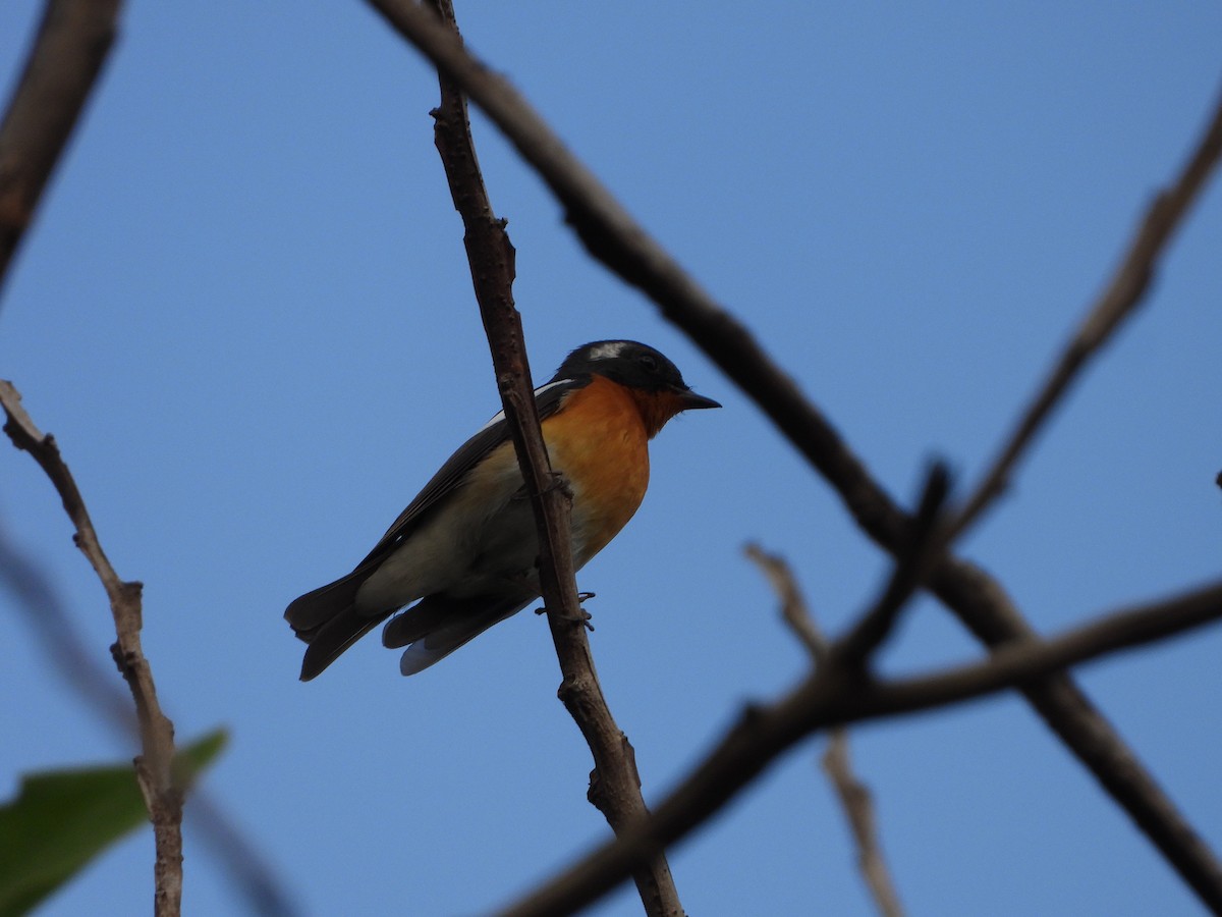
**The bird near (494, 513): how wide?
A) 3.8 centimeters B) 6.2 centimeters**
A)

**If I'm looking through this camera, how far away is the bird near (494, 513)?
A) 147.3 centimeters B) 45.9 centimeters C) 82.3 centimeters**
B)

